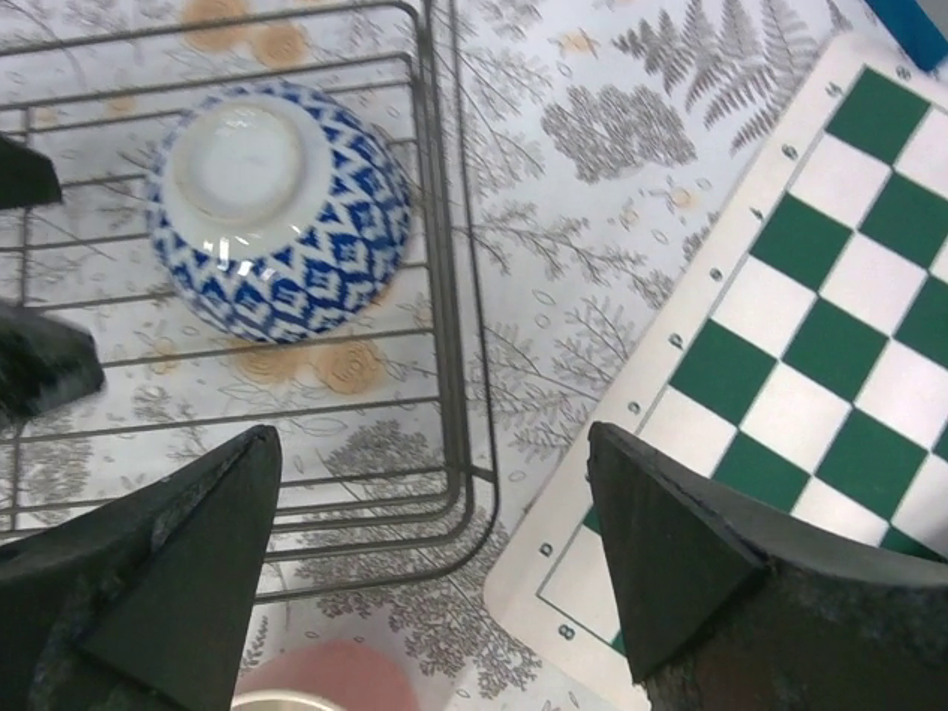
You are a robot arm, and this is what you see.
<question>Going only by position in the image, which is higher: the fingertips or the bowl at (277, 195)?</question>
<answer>The bowl at (277, 195)</answer>
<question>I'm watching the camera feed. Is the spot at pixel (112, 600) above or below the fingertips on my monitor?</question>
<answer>Below</answer>
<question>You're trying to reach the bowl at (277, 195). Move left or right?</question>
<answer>Left</answer>
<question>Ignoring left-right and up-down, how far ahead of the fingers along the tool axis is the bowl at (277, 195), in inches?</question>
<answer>~4.8 inches</answer>
